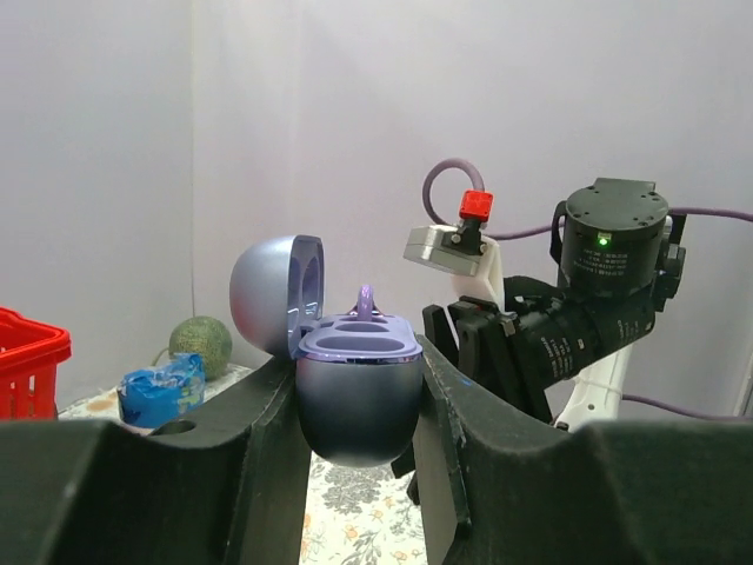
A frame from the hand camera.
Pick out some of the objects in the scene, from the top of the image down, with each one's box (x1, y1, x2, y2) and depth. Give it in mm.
1. red plastic basket: [0, 308, 71, 420]; 406 mm
2. green melon: [168, 315, 232, 380]; 851 mm
3. blue plastic package: [118, 353, 206, 428]; 600 mm

